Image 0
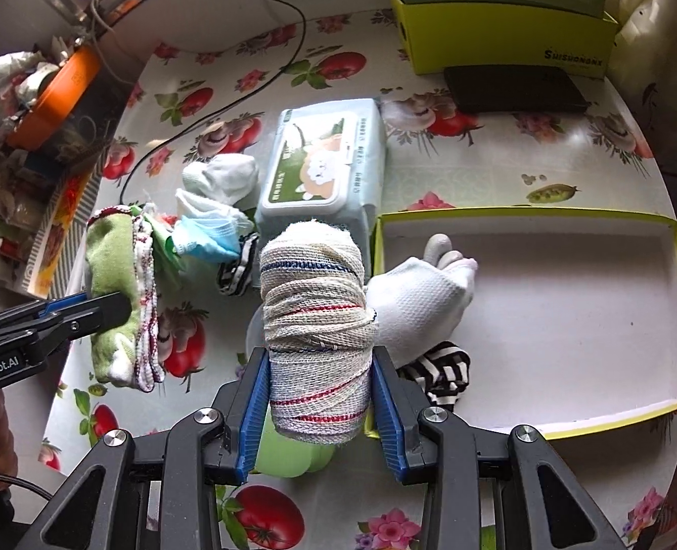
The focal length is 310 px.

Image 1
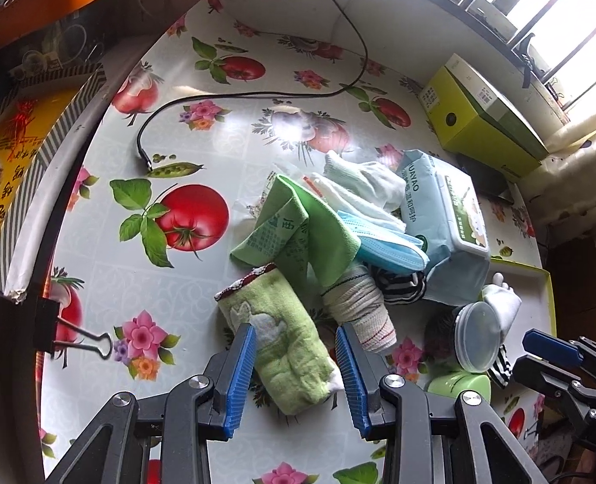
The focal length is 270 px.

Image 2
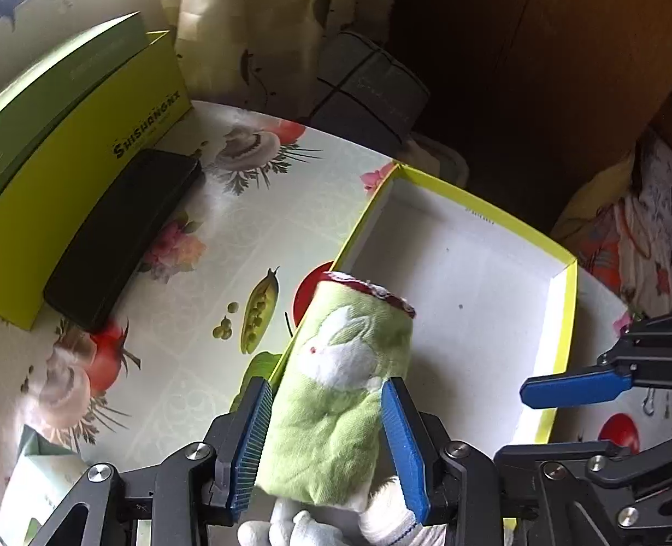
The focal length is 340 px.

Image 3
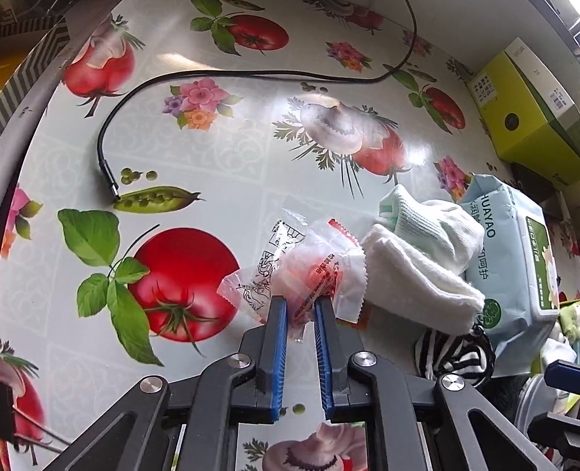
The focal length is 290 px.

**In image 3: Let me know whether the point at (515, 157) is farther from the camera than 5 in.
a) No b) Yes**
b

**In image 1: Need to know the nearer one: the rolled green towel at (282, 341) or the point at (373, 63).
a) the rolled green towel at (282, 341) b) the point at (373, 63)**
a

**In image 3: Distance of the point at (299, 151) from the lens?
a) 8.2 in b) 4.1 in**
a

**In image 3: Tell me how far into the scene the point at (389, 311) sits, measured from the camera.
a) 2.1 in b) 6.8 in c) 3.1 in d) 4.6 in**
b

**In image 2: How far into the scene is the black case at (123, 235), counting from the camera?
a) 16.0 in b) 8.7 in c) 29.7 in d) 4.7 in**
b

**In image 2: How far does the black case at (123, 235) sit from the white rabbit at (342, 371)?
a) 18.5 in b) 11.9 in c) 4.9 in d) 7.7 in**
d

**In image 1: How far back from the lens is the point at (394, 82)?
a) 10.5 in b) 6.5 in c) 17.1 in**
c

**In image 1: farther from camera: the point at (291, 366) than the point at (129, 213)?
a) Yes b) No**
b

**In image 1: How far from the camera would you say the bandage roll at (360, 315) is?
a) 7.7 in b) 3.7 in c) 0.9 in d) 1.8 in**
a

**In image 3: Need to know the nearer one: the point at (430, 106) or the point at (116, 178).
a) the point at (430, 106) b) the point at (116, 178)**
b

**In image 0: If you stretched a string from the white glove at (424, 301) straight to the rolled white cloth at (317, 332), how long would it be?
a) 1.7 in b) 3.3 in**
b

